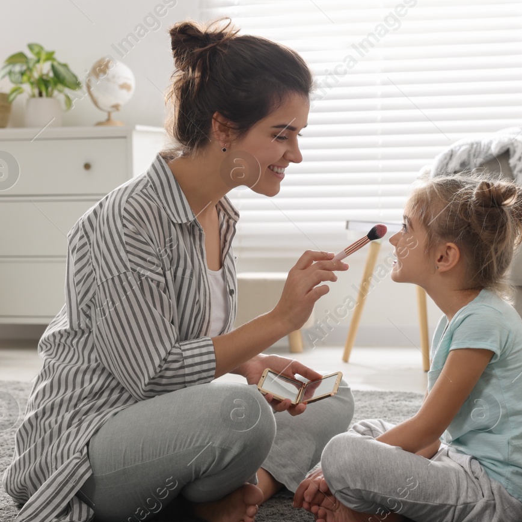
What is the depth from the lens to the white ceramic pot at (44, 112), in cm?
354.5
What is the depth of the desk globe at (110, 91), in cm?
350.2
